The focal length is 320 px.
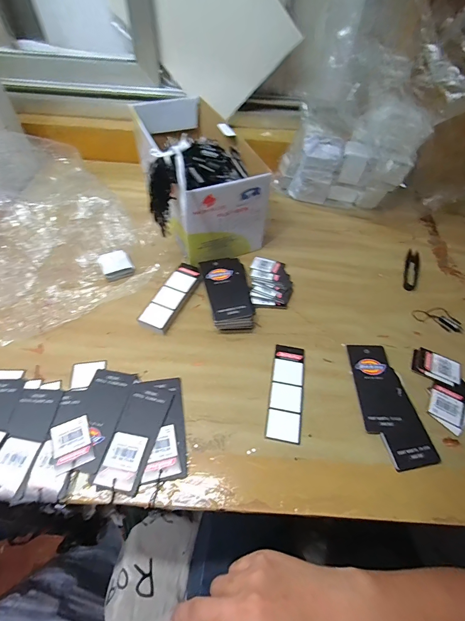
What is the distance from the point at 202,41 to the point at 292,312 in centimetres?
50.3

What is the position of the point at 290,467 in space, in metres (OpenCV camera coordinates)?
(0.059, 0.160, 0.329)

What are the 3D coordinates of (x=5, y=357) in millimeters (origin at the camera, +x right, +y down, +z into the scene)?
(-275, 57, 389)

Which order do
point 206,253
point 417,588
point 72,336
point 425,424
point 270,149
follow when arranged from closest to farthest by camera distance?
1. point 417,588
2. point 425,424
3. point 72,336
4. point 206,253
5. point 270,149

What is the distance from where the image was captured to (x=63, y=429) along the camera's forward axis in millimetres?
337

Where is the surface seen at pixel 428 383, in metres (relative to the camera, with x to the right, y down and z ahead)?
(0.239, 0.089, 0.392)

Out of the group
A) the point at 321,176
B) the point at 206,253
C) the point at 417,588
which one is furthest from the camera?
the point at 321,176

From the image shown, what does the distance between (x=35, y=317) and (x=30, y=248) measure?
0.093 meters

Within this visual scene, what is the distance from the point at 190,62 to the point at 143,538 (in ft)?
2.573

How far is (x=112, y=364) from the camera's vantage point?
1.282 ft

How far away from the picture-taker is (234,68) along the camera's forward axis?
0.576 m

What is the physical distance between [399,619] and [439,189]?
1.998 feet

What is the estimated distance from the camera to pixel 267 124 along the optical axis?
2.219 feet

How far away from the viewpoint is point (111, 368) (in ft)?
1.270

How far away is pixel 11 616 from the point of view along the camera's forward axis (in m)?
0.688

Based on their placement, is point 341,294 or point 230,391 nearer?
point 230,391

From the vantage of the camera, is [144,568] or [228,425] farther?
[144,568]

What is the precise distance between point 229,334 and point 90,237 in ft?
0.784

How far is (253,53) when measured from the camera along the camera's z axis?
54.7cm

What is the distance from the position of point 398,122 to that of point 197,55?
1.231 feet

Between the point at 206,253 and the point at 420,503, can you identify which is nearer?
the point at 420,503

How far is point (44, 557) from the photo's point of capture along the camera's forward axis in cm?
94.7

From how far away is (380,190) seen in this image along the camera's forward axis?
56.6 cm
